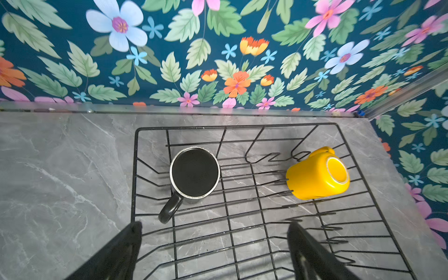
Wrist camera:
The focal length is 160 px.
For the shortest reach from an image edge to the yellow mug at pixel 317,174, should the arm enter from the left or right edge? Answer: Right
Which side of the yellow mug at pixel 317,174, right or left as the camera sees it, would you poke so that it slides closer to the black mug at pixel 194,172? Answer: Right
